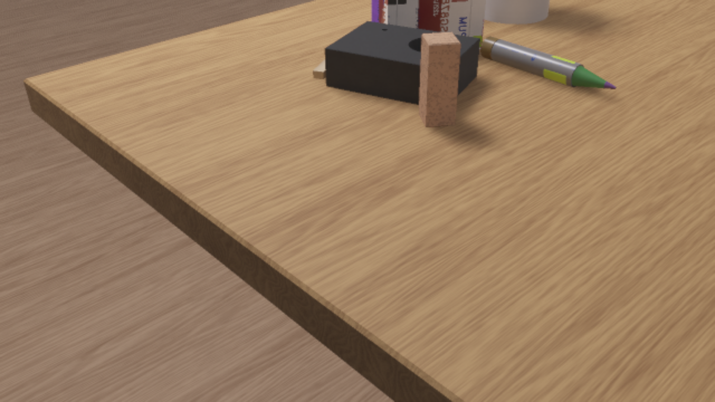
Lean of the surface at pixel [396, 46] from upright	90 deg
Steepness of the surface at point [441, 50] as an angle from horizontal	89 deg
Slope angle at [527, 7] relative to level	90 deg
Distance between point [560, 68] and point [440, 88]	11.8 centimeters
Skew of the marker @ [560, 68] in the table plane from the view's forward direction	42 deg
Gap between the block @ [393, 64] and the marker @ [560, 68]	2.7 centimeters
